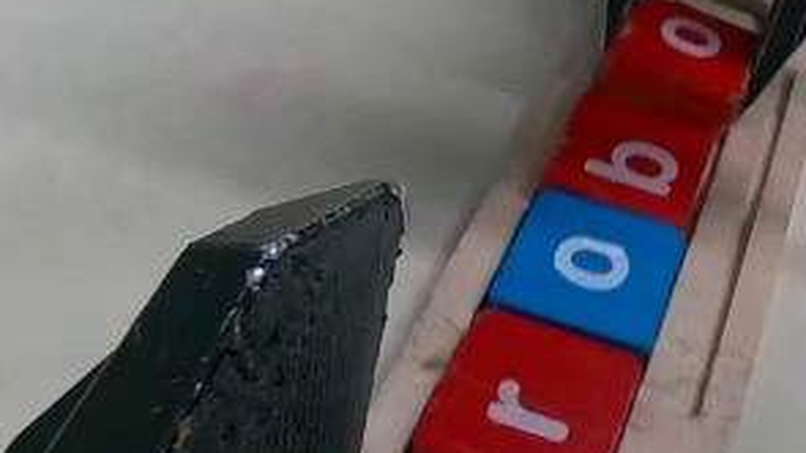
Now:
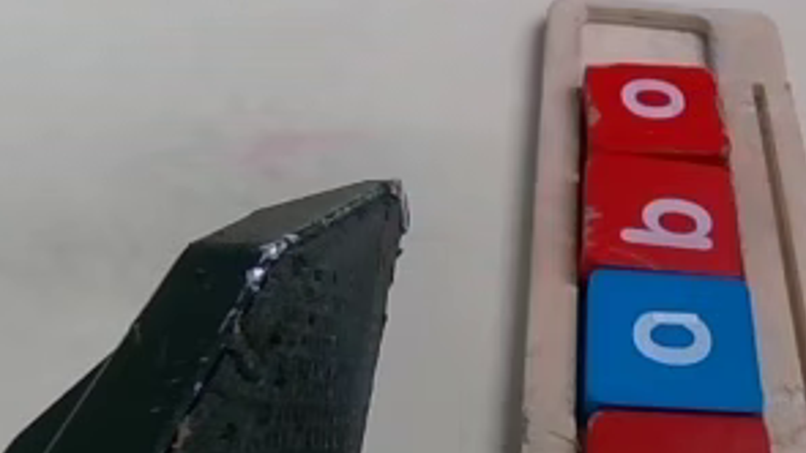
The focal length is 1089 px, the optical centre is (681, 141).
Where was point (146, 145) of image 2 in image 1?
[120, 74]
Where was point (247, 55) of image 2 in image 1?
out of view
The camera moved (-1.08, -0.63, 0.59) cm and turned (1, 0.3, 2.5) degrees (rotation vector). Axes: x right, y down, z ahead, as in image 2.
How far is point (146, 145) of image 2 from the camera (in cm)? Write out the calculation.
In image 1: (120, 74)
Lens distortion: small
Without the rotation = (120, 74) rotated by (-1, -0.3, -2.5) degrees = (111, 118)
Disparity in x = 111 - 146 = -35 px
Pixels from centre = 111 - 681 = -570 px
Depth = (focal length × move right - pixels from centre × move ahead) / disparity = (1089 × (-1.08) - (-570) × 0.59) / (-35) = (-1176.12 - (-336.3)) / (-35) = -839.82 / (-35) = 24.0 cm
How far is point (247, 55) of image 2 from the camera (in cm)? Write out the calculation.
In image 1: out of view, so can't triangulate
Depth by eye ≈ 26.2 cm
